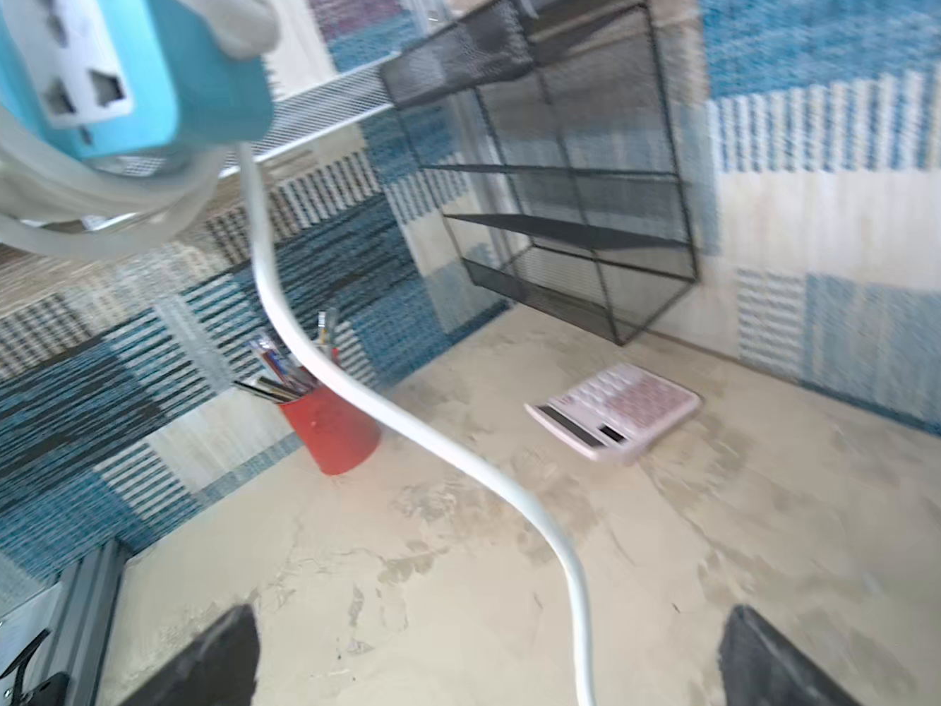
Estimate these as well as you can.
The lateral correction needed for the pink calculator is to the right.
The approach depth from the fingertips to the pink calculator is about 0.36 m.
